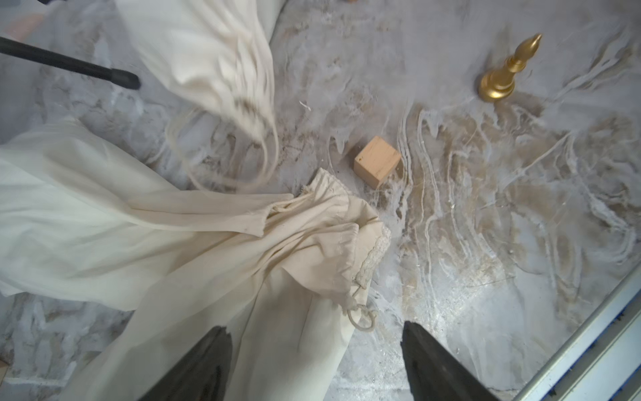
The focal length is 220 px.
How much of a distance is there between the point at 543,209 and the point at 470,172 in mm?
67

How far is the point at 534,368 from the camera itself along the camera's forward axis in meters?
0.18

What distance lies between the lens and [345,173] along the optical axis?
0.754 ft

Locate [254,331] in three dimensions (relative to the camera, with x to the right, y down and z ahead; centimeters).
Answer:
(-4.8, 9.0, 17.5)

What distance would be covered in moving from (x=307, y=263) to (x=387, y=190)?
10.8cm

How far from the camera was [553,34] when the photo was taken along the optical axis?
23.2cm

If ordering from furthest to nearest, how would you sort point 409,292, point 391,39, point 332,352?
point 391,39 > point 409,292 > point 332,352

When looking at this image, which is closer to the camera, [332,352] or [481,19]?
[332,352]

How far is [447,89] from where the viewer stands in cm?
23.4

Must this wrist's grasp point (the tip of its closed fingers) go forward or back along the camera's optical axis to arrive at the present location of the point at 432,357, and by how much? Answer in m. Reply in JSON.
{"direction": "back", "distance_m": 0.024}

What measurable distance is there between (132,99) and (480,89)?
1.311 feet

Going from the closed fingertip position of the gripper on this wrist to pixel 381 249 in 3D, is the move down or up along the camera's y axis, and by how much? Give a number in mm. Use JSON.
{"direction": "up", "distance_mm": 19}

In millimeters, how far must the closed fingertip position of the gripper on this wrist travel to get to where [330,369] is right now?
96

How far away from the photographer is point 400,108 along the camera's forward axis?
0.775ft

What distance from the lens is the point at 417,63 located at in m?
0.24

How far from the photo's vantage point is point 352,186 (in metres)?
0.23

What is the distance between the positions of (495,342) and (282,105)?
293 mm

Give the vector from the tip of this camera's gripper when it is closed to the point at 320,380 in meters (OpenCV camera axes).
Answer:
(0.003, 0.066, 0.067)

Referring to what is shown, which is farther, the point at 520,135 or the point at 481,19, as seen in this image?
the point at 481,19

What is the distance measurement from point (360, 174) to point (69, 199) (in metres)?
0.23

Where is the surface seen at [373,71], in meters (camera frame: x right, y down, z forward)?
(0.063, -0.141, 0.248)

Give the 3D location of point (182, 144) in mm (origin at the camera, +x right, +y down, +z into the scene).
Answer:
(-155, -70, 260)

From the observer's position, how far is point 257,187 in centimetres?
23.8

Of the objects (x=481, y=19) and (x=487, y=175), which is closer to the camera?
(x=487, y=175)

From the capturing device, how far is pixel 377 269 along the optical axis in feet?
0.69

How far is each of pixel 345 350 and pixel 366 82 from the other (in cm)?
24.8

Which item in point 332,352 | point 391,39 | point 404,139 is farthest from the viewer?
point 391,39
